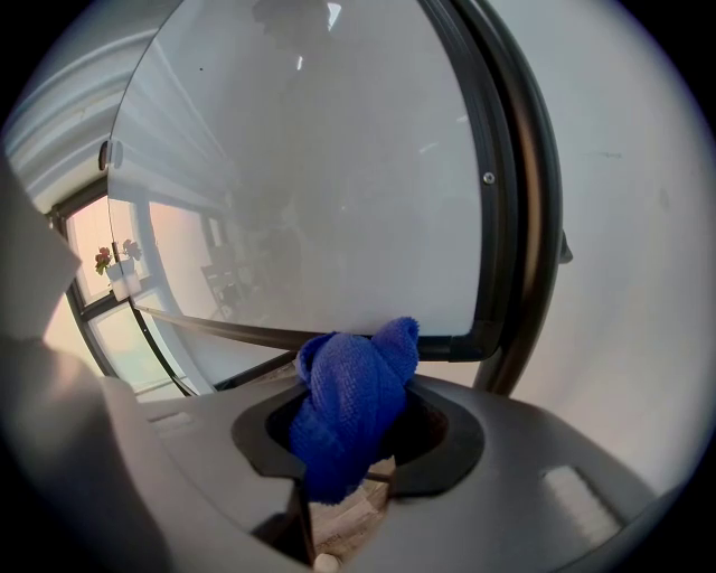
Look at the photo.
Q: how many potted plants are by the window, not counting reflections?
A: There is one potted plant by the window.
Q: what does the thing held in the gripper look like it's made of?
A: It looks like soft terry or microfiber fabric.
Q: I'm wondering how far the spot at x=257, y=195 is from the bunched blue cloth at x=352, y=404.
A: 135 millimetres
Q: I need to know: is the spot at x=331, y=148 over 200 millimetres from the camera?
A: No
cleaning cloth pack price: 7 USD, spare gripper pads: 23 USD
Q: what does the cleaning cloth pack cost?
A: The cleaning cloth pack costs 7 USD.
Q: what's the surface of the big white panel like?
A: smooth and glossy, with reflections
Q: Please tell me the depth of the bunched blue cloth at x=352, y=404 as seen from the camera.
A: 63 millimetres
